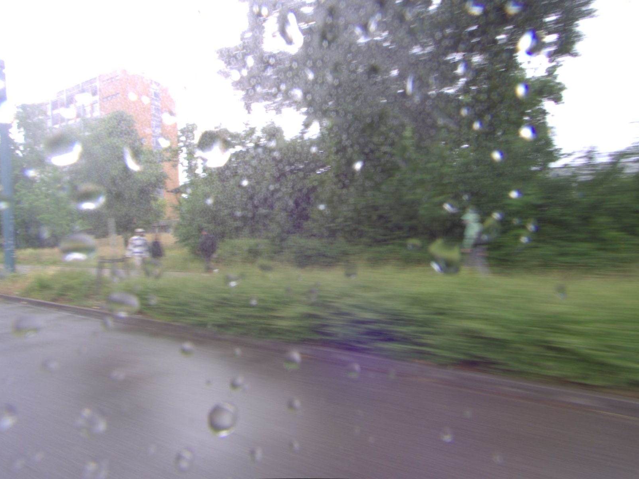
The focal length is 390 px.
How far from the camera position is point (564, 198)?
33.1 feet

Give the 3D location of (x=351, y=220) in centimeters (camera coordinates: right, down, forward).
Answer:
(105, -61, 1296)

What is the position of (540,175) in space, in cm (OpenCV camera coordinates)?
(556, -156, 1014)

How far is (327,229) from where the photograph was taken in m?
13.7

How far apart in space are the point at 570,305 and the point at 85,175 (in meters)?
10.3

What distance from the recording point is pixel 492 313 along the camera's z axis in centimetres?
436

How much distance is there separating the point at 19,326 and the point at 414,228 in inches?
399

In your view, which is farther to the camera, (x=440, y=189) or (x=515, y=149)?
(x=515, y=149)

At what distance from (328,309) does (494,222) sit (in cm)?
703

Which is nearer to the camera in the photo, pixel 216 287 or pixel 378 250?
pixel 216 287

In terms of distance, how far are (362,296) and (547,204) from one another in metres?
7.88

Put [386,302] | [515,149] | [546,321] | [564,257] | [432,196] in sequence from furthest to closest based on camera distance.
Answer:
[515,149] > [432,196] > [564,257] > [386,302] > [546,321]

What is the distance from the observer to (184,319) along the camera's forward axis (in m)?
7.01

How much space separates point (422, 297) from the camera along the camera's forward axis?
15.4 feet

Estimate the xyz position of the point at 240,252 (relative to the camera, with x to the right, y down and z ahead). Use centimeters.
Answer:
(-308, 47, 1515)

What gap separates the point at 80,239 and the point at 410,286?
55032mm

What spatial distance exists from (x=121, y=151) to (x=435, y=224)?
8.51 m

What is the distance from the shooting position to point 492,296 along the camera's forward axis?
4549mm

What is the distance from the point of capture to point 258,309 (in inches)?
232

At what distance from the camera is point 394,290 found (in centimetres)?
511

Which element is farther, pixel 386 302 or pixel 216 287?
pixel 216 287

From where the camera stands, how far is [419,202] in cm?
1221

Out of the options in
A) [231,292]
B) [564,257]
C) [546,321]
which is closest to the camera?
[546,321]
